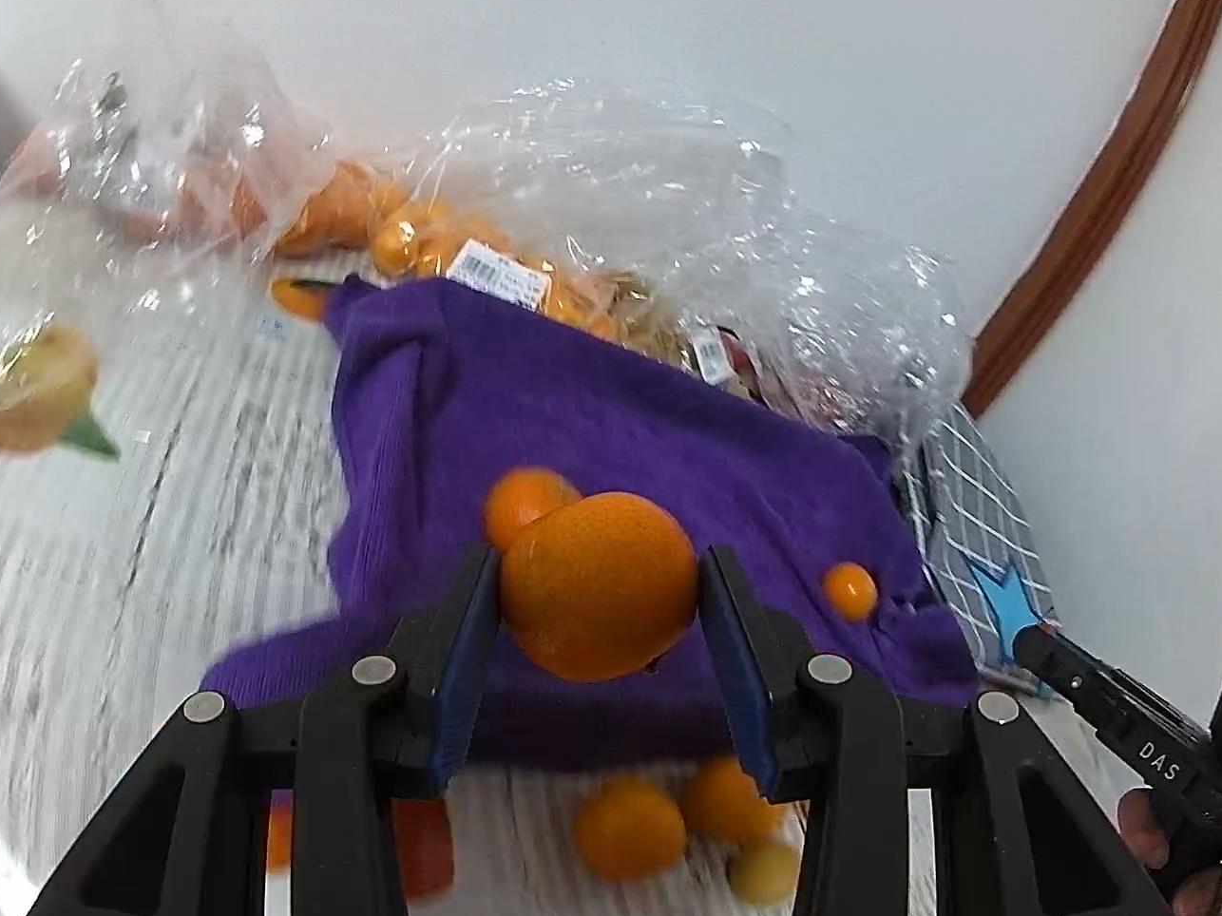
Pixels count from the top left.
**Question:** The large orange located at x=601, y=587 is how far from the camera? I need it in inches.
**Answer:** 4.1 inches

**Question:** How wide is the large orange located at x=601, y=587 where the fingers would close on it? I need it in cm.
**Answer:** 3.9 centimeters

